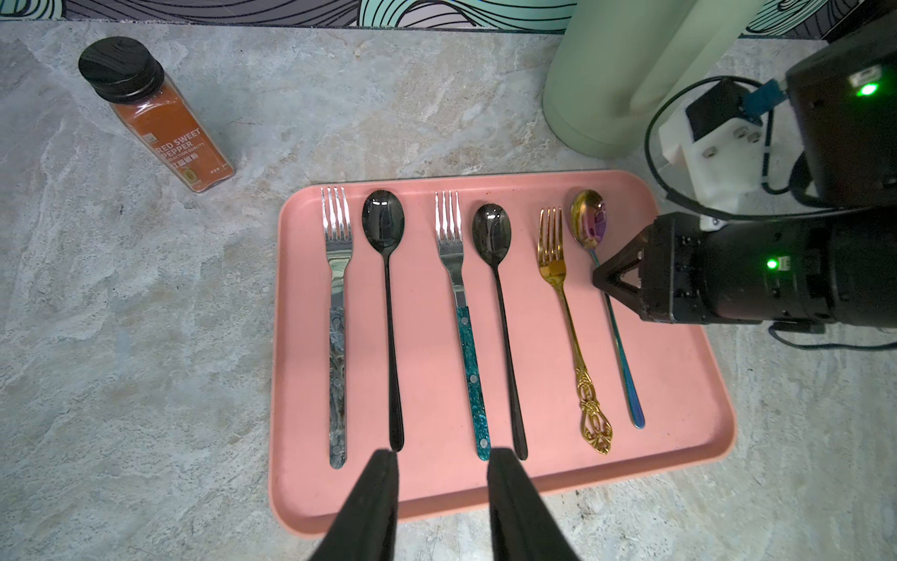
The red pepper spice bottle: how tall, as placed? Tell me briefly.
It's 104 millimeters tall.
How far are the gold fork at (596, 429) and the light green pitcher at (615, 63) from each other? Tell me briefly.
~295 millimeters
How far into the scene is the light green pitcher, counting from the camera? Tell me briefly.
273 millimeters.
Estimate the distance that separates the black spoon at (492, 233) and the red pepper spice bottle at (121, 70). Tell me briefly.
Best guess: 290 millimeters.
